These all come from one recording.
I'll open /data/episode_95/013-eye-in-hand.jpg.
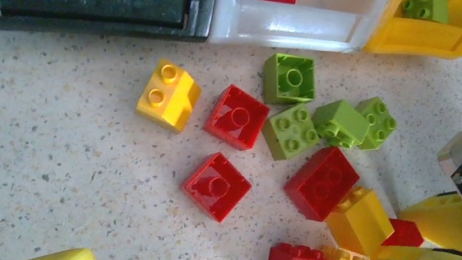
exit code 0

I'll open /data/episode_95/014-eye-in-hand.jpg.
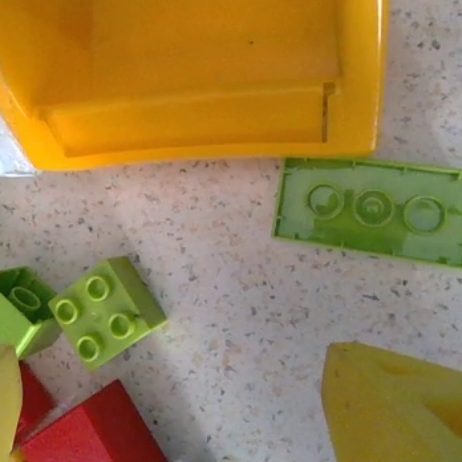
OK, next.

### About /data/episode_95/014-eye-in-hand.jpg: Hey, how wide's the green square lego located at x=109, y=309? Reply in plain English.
To grasp the green square lego located at x=109, y=309, the gripper must open about 36 millimeters.

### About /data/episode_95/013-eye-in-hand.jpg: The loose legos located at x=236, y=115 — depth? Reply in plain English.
The depth of the loose legos located at x=236, y=115 is 211 millimeters.

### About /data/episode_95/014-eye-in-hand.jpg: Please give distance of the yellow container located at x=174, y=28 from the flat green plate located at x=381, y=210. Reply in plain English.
The distance from the yellow container located at x=174, y=28 to the flat green plate located at x=381, y=210 is 105 millimeters.

